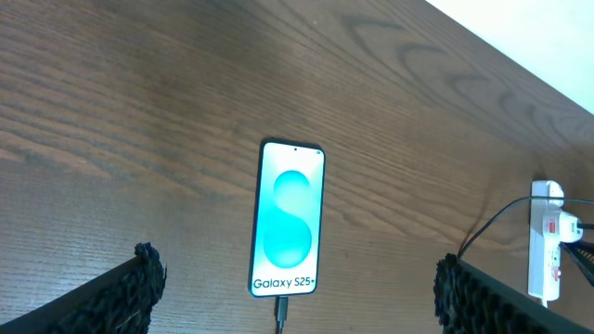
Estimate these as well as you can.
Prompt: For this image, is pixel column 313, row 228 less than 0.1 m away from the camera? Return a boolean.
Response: false

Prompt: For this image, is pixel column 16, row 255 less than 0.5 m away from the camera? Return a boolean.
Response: true

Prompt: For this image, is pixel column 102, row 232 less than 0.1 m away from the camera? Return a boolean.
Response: false

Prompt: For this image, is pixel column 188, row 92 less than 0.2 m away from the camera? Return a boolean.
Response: false

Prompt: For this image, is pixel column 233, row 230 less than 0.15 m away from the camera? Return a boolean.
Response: false

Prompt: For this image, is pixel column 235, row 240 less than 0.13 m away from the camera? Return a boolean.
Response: false

